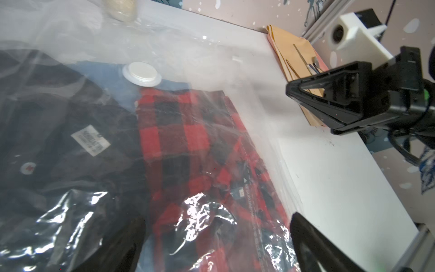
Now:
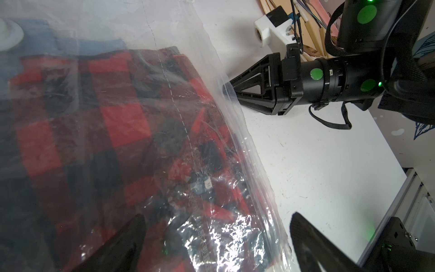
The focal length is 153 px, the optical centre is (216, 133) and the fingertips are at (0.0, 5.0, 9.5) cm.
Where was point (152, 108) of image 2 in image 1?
[209, 130]
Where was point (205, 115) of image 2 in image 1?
[241, 140]
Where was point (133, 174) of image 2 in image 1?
[196, 172]
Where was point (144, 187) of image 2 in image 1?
[201, 184]
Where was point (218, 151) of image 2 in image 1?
[250, 168]
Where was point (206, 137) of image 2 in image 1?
[242, 156]
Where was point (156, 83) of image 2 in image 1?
[212, 114]
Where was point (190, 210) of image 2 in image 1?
[230, 209]
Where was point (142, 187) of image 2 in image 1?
[200, 183]
